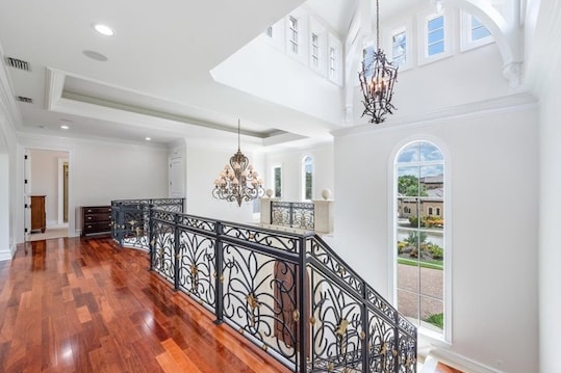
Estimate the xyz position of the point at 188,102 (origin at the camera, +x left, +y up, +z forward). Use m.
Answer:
(1.44, 1.33, 4.07)

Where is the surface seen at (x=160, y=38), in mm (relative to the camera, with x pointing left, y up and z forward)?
(1121, 1391, 2457)

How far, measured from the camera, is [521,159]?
345cm

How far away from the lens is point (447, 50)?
412 centimetres

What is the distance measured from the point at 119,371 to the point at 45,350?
29.6 inches

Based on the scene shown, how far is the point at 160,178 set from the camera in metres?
8.64

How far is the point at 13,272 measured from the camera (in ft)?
12.9

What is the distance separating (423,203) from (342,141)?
2105mm

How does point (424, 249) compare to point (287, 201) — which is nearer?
point (424, 249)

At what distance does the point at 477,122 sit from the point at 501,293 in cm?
264

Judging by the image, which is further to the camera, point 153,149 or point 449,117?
point 153,149

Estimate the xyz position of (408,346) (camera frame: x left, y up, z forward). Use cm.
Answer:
(-189, -237, 357)

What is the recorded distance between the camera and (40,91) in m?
3.97

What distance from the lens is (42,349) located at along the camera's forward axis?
6.66 ft

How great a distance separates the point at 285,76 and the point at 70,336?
13.3ft

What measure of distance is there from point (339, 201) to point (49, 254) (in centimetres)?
597

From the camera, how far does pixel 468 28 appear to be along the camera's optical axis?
395 centimetres

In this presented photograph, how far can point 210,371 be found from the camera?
179 cm

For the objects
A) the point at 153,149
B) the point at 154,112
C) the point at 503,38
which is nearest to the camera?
the point at 503,38

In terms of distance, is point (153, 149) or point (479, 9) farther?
point (153, 149)

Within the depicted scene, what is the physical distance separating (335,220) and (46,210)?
9.61 metres

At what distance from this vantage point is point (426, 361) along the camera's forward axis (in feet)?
13.0

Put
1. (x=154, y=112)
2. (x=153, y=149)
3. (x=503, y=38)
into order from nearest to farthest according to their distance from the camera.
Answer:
(x=503, y=38) < (x=154, y=112) < (x=153, y=149)
